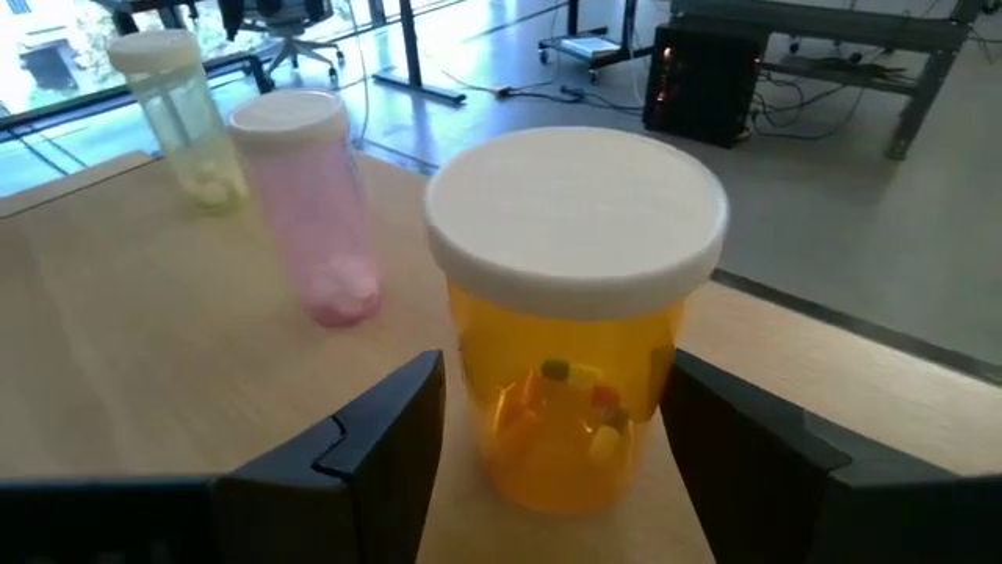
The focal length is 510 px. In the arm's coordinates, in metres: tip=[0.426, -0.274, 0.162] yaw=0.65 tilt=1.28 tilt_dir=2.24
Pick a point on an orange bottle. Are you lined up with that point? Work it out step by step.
Orange bottle: pixel (570, 376)
Where the gripper would land if lowered vertically: (561, 370)
Gap right in the image ≈ -0.001 m
Gap up in the image ≈ -0.023 m
Image right, in the arm's axes = (cos(yaw), sin(yaw)) = (cos(0.65), sin(0.65)) = (0.796, 0.605)
Image up, in the arm's axes = (-sin(yaw), cos(yaw)) = (-0.605, 0.796)
Move = gap right * image right + gap up * image up = -0.001 * (0.796, 0.605) + (-0.023) * (-0.605, 0.796) = (0.013, -0.019) m
Target = tip + move = (0.426, -0.274) + (0.013, -0.019) = (0.439, -0.293) m
Length of the move = sqrt(0.013^2 + (-0.019)^2) = 0.023 m
Lined up (within 0.02 m)? 0.023 >= 0.02, so no
